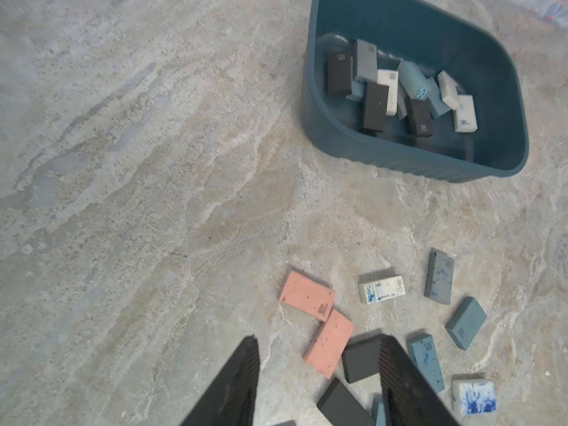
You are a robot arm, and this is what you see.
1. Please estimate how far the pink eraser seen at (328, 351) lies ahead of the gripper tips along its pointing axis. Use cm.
About 7.9 cm.
